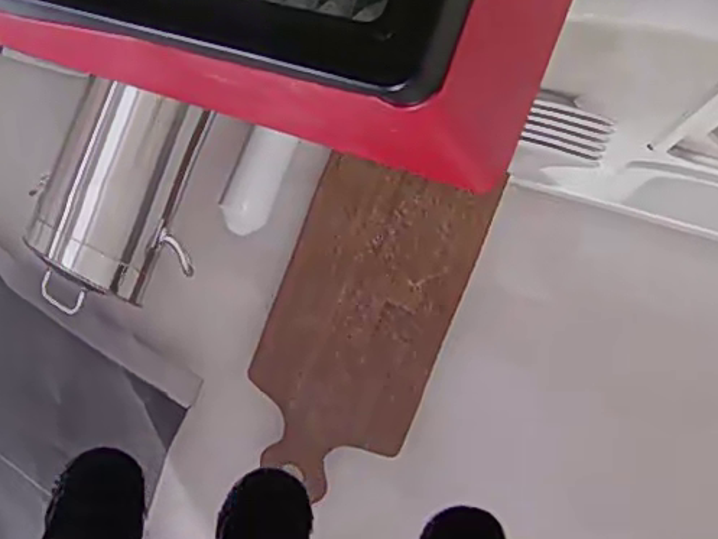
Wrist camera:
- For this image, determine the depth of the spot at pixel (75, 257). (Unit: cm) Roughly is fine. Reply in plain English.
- The spot at pixel (75, 257) sits about 76 cm away.
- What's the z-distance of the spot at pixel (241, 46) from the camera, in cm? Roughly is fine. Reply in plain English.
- Approximately 23 cm.
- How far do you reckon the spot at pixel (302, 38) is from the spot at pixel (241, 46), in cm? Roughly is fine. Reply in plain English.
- Looks like 2 cm.
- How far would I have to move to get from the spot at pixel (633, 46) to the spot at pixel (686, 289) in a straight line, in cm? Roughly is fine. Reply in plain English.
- 16 cm or so.
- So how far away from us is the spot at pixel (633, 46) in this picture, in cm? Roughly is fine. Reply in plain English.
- Close to 54 cm.
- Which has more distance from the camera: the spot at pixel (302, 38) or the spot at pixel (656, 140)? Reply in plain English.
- The spot at pixel (656, 140) sits farther back.
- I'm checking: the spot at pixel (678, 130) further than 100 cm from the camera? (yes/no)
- No
